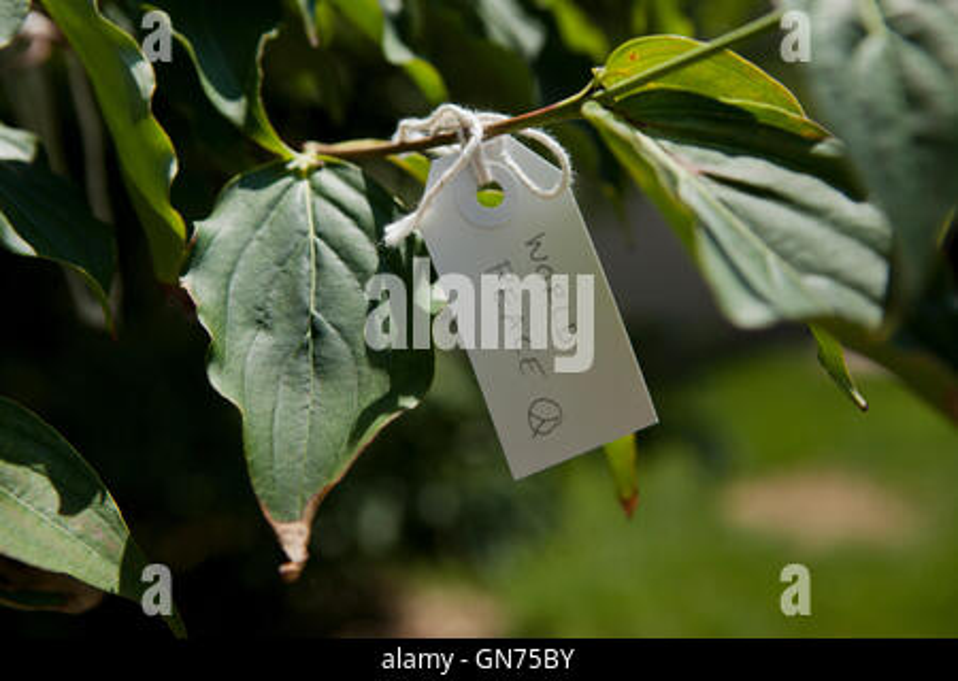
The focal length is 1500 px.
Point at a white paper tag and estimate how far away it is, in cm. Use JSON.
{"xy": [531, 375], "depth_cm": 37.7}
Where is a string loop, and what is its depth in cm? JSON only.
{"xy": [469, 158], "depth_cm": 36.8}
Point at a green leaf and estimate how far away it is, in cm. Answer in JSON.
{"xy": [301, 330], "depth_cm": 35.7}
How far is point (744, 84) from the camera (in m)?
0.35
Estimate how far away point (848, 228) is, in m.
0.31
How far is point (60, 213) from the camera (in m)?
0.39
